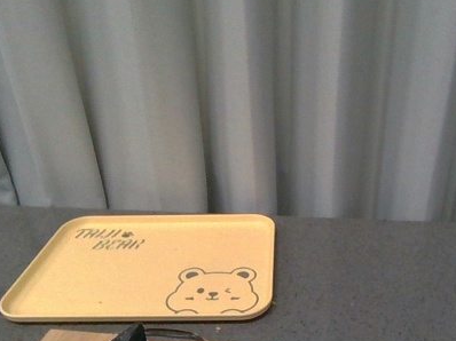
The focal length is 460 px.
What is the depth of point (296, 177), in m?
0.73
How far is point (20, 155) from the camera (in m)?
0.71
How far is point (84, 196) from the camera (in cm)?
73.5
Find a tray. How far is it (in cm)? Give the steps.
Pixel: (180, 268)
Edges: (25, 270), (272, 267)
Apparent size = sqrt((272 - 25)^2 + (270 - 267)^2) = 247 px
Physical size: about 31.7 cm
Distance from the camera = focal length * physical size / apparent size = 460 * 31.7 / 247 = 59.0 cm
